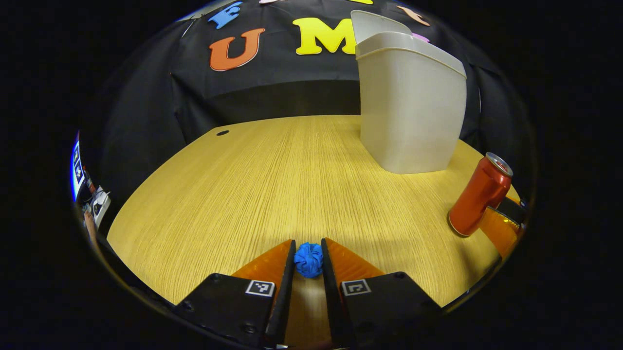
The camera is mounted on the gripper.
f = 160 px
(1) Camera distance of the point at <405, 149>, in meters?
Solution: 0.207 meters
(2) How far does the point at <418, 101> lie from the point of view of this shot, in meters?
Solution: 0.148 meters
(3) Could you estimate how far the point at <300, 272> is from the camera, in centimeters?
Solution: 10.1 centimeters
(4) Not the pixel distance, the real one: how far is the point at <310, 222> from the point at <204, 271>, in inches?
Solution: 5.8 inches
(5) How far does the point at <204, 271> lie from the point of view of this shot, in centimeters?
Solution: 11.5 centimeters
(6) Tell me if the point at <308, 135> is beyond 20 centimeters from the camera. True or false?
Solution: true
